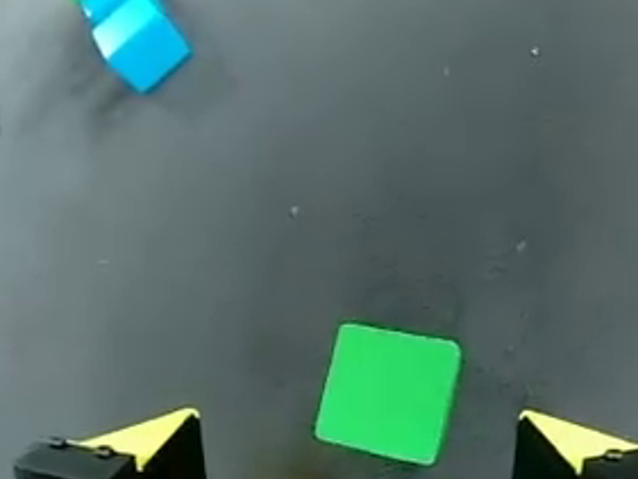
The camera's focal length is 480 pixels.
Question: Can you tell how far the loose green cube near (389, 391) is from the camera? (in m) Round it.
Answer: ~0.11 m.

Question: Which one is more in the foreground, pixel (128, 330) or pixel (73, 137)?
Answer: Pixel (128, 330).

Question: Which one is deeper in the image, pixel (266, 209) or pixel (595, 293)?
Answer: Pixel (266, 209).

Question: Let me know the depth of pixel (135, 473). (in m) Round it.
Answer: ~0.08 m.

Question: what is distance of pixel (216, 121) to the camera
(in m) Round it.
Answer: ~0.18 m.

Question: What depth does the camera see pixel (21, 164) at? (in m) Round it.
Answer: ~0.22 m.

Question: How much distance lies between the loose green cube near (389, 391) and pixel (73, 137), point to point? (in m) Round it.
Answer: ~0.20 m.

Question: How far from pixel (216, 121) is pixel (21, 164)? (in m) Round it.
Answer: ~0.13 m.

